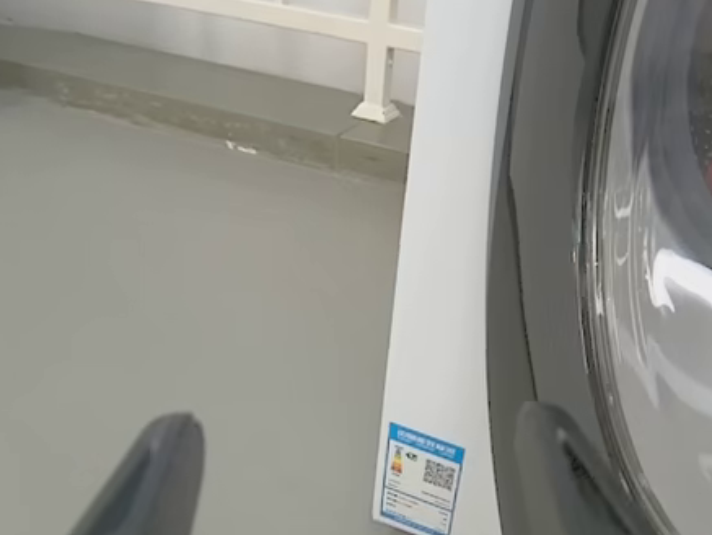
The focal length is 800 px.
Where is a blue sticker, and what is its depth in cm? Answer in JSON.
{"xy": [426, 480], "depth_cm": 61.2}
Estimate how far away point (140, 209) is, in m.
1.12
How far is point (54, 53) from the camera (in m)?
1.47
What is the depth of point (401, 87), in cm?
129.9
